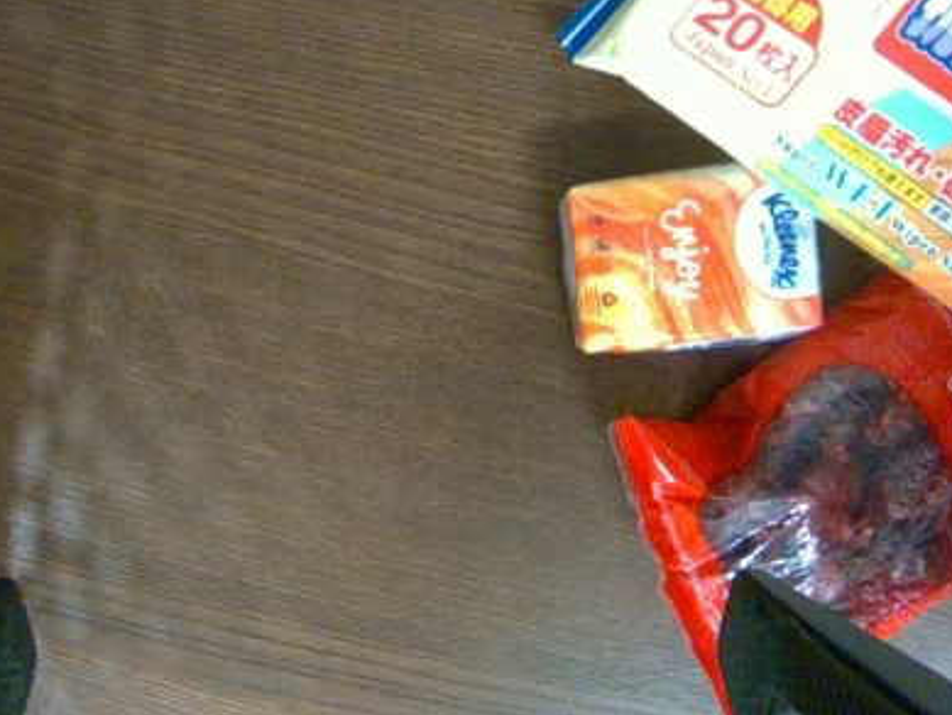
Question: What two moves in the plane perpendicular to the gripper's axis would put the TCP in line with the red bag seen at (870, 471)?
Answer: right: 15.1 centimetres / down: 7.1 centimetres

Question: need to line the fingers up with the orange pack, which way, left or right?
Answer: right

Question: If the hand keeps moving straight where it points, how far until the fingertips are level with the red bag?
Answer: 12.9 centimetres

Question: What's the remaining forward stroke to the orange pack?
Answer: 16.2 centimetres

